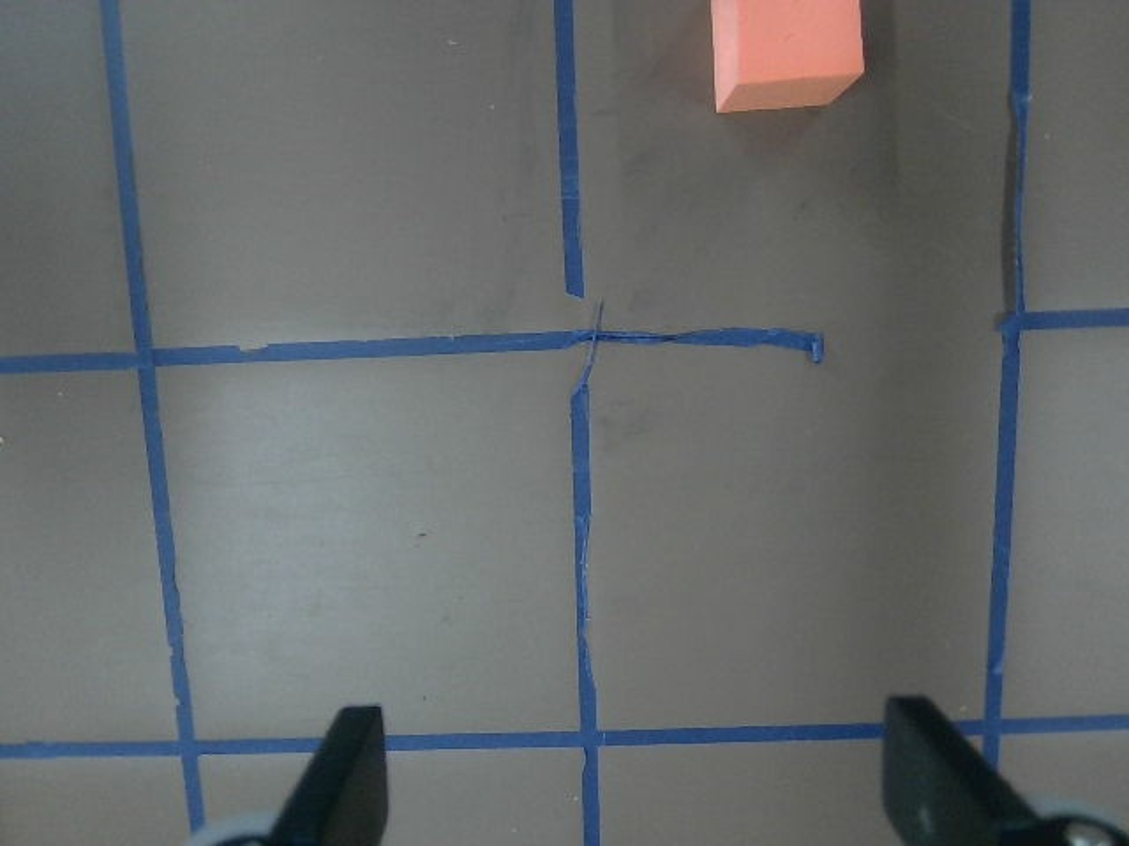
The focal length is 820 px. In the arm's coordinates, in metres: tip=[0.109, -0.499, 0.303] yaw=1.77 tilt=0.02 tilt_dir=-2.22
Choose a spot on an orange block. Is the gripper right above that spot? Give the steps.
Orange block: pixel (785, 53)
Going straight down, the gripper lands at: (601, 480)
Gap right in the image: about 0.085 m
Gap up in the image: about 0.205 m
Image right, in the arm's axes = (cos(yaw), sin(yaw)) = (cos(1.77), sin(1.77)) = (-0.198, 0.980)
Image up, in the arm's axes = (-sin(yaw), cos(yaw)) = (-0.980, -0.198)
Move = gap right * image right + gap up * image up = 0.085 * (-0.198, 0.980) + 0.205 * (-0.980, -0.198) = (-0.218, 0.043) m
Target = tip + move = (0.109, -0.499) + (-0.218, 0.043) = (-0.109, -0.456) m
Distance to move = sqrt((-0.218)^2 + 0.043^2) = 0.222 m
Lined up (within 0.02 m)? 0.222 >= 0.02, so no
